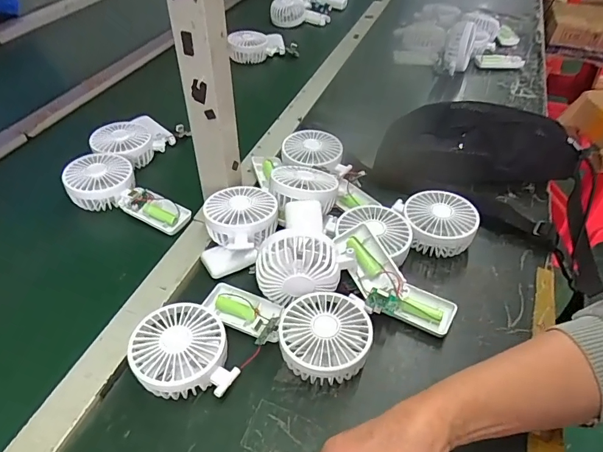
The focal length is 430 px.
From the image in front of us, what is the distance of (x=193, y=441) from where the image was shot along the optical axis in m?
0.359

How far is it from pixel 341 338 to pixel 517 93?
670mm

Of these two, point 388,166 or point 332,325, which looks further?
point 388,166

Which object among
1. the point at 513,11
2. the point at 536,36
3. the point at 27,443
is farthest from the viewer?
the point at 513,11

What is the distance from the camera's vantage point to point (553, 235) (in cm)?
51.2

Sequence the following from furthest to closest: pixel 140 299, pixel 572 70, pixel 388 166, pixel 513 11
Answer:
pixel 572 70 → pixel 513 11 → pixel 388 166 → pixel 140 299

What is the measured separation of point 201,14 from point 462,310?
39.6cm

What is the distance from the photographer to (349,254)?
431 mm

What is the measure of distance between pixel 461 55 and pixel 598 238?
0.893 metres

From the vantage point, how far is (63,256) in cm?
59.0

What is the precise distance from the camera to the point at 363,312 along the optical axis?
1.350 ft

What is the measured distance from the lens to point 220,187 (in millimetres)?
549

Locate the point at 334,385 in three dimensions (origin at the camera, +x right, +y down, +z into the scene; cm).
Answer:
(3.1, 15.1, 39.4)

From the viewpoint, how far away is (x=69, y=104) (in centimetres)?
73.1

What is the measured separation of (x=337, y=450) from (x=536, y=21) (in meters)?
1.198

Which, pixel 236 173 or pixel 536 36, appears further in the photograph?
pixel 536 36

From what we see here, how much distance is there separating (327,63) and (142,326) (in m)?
0.679

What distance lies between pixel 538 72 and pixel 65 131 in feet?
2.990

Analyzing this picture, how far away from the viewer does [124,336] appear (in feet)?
1.399

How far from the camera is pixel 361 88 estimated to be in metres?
0.819

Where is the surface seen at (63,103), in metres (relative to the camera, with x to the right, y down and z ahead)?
(-0.419, -0.214, 0.760)

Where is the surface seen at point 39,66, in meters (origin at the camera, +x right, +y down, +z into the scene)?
(-0.675, -0.410, 1.118)

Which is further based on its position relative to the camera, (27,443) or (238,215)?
(238,215)
